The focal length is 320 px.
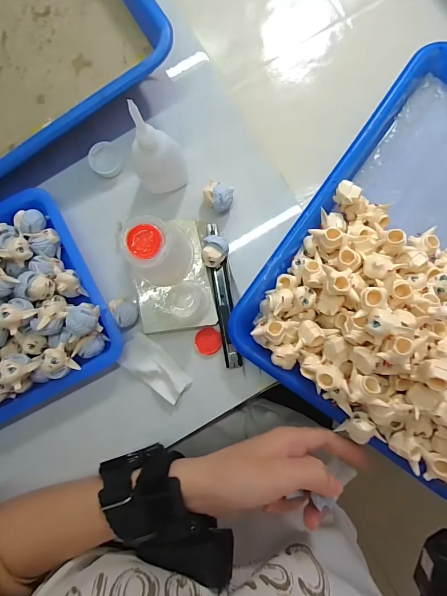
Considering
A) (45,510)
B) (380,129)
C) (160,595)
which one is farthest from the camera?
(380,129)

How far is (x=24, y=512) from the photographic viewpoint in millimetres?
240

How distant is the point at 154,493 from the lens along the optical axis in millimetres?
225

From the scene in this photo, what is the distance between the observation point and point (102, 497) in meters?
0.230

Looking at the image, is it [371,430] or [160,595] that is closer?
[160,595]

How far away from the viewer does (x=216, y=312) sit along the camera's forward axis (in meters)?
0.299

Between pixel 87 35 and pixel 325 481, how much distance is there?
41.9cm

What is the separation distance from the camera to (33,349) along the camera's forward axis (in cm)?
27.4

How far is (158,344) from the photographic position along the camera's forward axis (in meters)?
0.301

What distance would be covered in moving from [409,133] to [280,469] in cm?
31.6

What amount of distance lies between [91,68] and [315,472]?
1.257 feet

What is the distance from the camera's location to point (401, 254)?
264 mm

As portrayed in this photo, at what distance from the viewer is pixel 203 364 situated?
304 millimetres

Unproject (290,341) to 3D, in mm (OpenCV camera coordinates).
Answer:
(57, 37, 274)

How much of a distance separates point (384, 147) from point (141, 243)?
0.798 feet

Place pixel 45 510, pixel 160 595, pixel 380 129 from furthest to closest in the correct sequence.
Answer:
1. pixel 380 129
2. pixel 45 510
3. pixel 160 595

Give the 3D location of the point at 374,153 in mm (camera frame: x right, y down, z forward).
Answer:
(141, -135, 303)

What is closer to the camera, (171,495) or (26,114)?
(171,495)

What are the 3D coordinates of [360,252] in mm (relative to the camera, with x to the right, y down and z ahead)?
(112, -37, 263)

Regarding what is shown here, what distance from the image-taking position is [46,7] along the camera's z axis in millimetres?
303

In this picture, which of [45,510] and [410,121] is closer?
[45,510]

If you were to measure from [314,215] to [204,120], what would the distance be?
143mm

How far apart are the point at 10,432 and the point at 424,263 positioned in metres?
0.398
